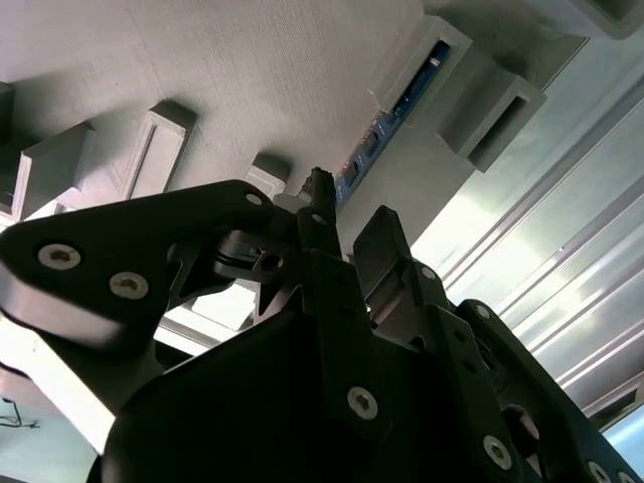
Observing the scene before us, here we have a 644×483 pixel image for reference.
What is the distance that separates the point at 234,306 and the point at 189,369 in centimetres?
17.7

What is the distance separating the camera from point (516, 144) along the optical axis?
183mm

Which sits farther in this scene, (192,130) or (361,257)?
(192,130)

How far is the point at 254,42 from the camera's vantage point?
0.516ft

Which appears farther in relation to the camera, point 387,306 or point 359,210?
point 359,210

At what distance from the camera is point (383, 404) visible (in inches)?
2.70

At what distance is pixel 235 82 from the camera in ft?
0.54

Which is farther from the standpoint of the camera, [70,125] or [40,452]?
[40,452]

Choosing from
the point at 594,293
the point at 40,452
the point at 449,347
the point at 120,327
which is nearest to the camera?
the point at 120,327

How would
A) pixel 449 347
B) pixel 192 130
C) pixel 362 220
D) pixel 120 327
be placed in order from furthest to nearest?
pixel 362 220, pixel 192 130, pixel 449 347, pixel 120 327

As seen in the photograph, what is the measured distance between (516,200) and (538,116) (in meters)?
0.04

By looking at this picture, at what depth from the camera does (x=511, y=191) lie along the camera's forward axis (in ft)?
0.64

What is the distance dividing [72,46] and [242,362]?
0.16 metres

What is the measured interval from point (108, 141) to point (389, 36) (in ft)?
0.43

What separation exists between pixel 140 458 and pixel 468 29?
6.70 inches

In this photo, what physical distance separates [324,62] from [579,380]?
10.24 inches

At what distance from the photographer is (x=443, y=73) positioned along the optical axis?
14.0 centimetres

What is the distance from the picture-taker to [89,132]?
17.8cm

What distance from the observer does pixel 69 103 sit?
17.2cm

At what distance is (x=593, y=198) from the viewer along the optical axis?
7.72 inches

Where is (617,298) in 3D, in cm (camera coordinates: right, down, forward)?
(17.1, 3.5, 22.8)

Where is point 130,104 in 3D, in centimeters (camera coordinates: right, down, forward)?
(-8.2, -5.8, 17.1)

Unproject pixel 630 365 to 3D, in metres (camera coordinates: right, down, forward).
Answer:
(0.200, 0.082, 0.255)
